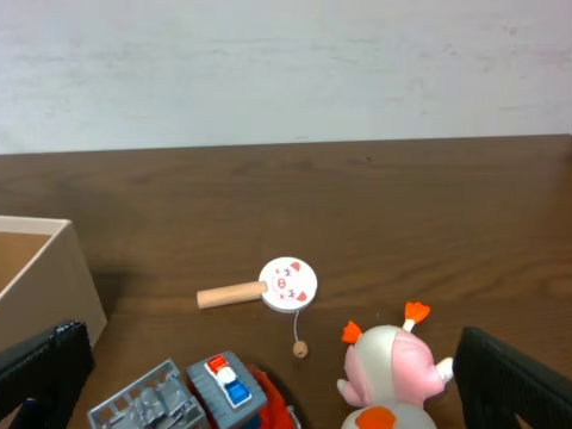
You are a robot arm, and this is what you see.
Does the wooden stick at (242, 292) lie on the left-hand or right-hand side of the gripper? left
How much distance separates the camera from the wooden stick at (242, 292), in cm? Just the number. 32.5
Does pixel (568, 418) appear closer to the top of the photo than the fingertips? no
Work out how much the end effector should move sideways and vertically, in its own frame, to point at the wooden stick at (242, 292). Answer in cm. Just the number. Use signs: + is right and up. -2.2, -12.5
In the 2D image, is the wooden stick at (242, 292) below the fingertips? no
